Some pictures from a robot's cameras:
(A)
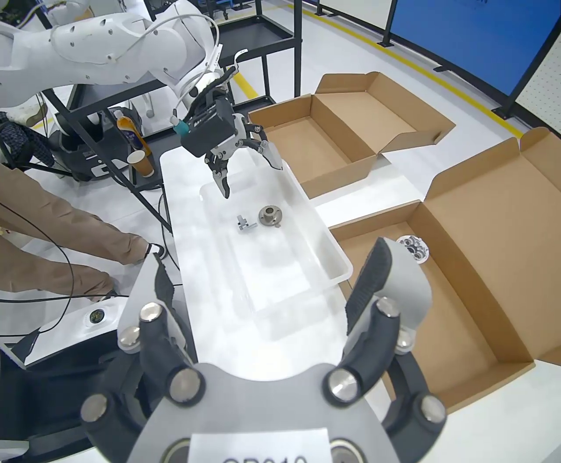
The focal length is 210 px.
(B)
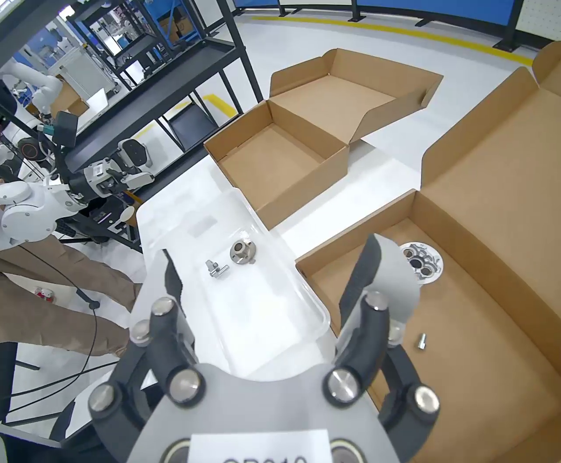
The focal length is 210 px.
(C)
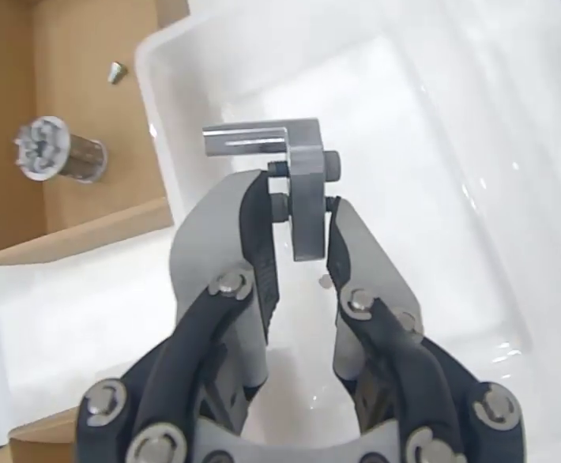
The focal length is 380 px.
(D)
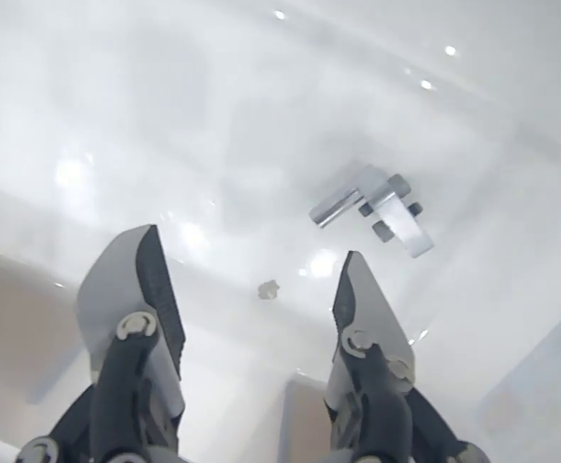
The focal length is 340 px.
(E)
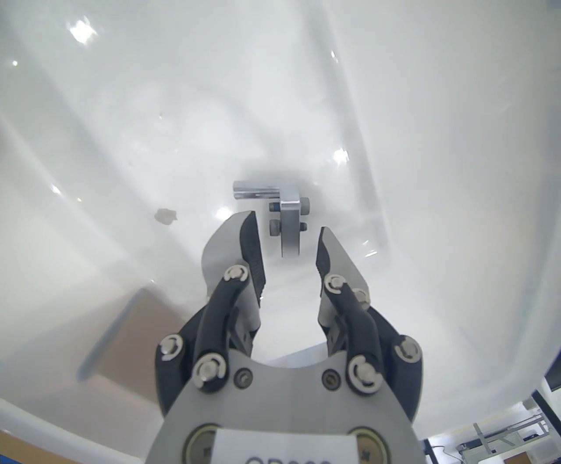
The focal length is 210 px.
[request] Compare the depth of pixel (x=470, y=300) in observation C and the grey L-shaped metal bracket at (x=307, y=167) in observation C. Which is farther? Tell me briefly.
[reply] Pixel (x=470, y=300) in observation C is farther.
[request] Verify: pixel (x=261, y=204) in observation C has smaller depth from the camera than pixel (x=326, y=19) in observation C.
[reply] yes
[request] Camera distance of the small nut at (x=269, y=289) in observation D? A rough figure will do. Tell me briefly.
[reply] I'd estimate 18cm.
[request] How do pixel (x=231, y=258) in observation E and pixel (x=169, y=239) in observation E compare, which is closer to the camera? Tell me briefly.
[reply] That would be pixel (x=231, y=258) in observation E.
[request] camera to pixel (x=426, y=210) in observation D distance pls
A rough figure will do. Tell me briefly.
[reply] Somewhere near 17cm.
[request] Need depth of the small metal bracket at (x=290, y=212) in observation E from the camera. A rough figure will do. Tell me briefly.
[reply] Close to 11cm.
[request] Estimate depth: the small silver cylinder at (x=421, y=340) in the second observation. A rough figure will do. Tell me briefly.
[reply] The small silver cylinder at (x=421, y=340) in the second observation sits about 27cm away.
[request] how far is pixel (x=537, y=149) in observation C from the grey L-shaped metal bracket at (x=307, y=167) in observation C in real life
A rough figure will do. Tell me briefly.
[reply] Approximately 23cm.
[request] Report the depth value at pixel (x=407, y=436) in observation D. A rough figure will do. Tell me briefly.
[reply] That's 7cm.
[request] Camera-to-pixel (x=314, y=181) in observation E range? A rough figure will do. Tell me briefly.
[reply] Depth: 12cm.
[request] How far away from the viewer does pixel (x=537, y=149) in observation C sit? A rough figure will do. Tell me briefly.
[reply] Depth: 26cm.
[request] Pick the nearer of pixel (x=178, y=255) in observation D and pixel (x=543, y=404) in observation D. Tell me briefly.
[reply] Pixel (x=178, y=255) in observation D is closer to the camera.
